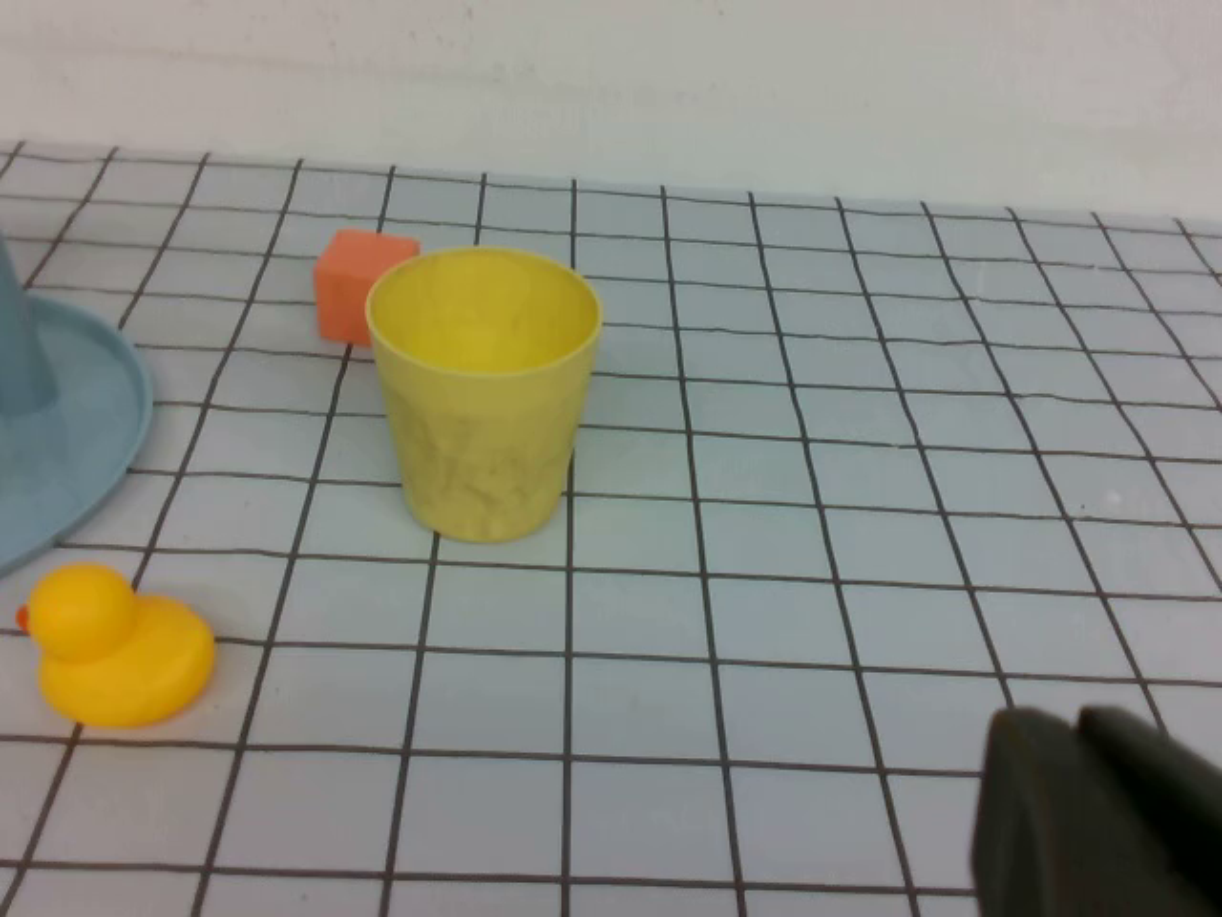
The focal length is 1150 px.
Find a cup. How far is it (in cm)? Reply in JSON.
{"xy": [485, 390], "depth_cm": 35.1}
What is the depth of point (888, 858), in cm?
33.0
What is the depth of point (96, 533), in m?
0.395
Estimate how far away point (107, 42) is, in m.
0.561
